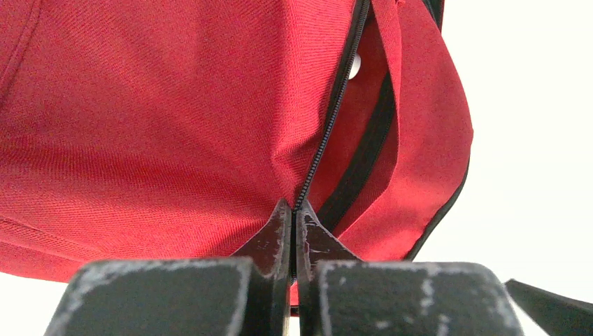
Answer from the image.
Range to the surface at 374,71?
a. 382 mm b. 227 mm
-> b
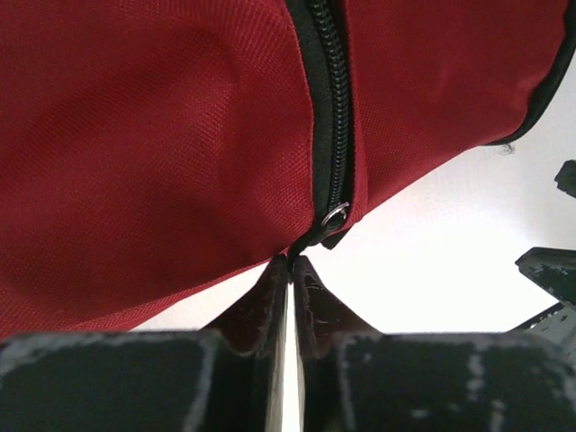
Range to the surface at 323,152?
a. 264 mm b. 183 mm c. 126 mm
-> c
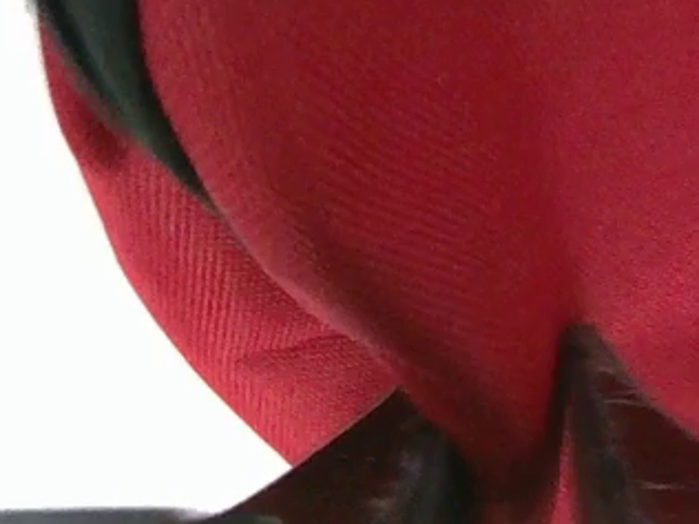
Range to the surface at 120,443?
a. 193 mm b. 677 mm c. 361 mm d. 1269 mm
-> a
